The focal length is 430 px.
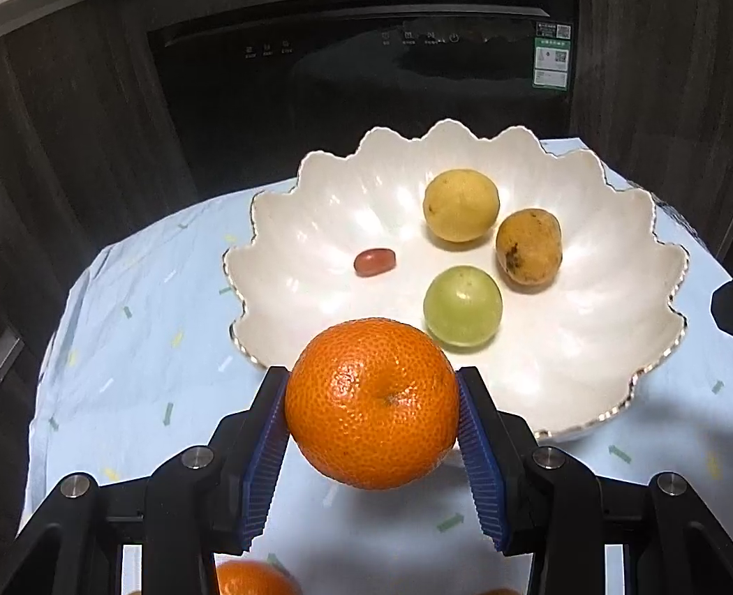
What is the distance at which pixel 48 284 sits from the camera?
45.4 cm

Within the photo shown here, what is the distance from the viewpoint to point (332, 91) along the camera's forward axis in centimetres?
51.6

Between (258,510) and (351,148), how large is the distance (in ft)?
1.840

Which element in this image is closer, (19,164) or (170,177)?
(19,164)

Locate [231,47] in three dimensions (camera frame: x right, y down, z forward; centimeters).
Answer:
(-18.4, -33.4, 48.7)

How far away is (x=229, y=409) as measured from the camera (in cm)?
25.1

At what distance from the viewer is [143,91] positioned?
0.551 m

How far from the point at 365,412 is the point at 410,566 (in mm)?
137

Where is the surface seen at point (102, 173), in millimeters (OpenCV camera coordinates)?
(-385, -174, 520)

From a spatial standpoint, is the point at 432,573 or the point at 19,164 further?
the point at 19,164

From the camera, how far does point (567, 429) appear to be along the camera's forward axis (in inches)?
6.17

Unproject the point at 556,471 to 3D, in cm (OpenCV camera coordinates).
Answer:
(3.6, 3.4, 7.3)

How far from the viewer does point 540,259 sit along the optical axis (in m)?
0.259

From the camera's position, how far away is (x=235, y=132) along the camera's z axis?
0.592m

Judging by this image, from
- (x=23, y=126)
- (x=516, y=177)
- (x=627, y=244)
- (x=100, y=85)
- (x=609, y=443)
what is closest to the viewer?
(x=609, y=443)

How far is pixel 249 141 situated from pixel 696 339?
1.995 feet

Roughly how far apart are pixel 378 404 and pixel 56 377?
298 mm

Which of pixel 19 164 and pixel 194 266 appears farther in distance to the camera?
pixel 19 164

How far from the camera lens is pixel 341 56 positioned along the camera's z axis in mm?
476

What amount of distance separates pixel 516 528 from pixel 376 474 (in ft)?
0.130

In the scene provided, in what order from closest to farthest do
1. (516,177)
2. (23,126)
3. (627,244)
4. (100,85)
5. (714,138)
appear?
(627,244) < (516,177) < (23,126) < (714,138) < (100,85)

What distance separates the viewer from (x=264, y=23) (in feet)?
1.495

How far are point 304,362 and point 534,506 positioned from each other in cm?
6.5
